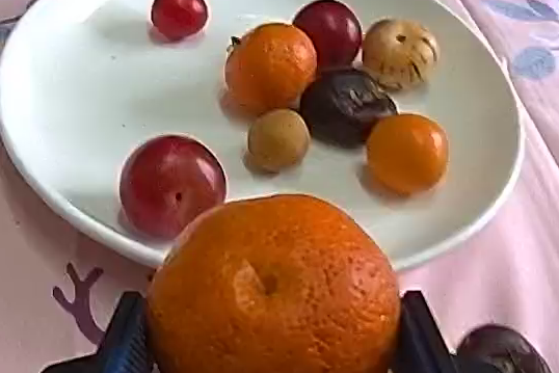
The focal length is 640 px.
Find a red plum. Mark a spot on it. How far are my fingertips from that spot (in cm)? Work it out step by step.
Where the fingertips would meet: pixel (269, 319), depth ≈ 13.1 cm
Red plum: pixel (172, 185), depth ≈ 23.4 cm
Ahead = object depth − fingertip depth = 23.4 − 13.1 = 10.3 cm
Right of the fingertips ≈ -3.6 cm
Down from the fingertips ≈ -2.3 cm
Straight-line distance = √(ahead² + right² + down²) = √(10.3² + (-3.6)² + (-2.3)²) = 11.2 cm
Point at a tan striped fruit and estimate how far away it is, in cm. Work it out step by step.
Position in the image: (401, 55)
Edge pixels: (361, 55), (438, 55)
Span in pixels = 438 − 361 = 77 px
Physical span ≈ 4.1 cm
Distance = focal length × physical span ÷ span in pixels = 640 × 4.1 ÷ 77 = 34.1 cm
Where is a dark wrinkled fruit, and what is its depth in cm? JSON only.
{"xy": [345, 105], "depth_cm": 29.7}
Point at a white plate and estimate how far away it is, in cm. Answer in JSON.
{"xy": [72, 80], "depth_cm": 31.1}
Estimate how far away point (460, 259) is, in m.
0.277
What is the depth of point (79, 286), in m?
0.240
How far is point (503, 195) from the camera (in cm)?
25.6
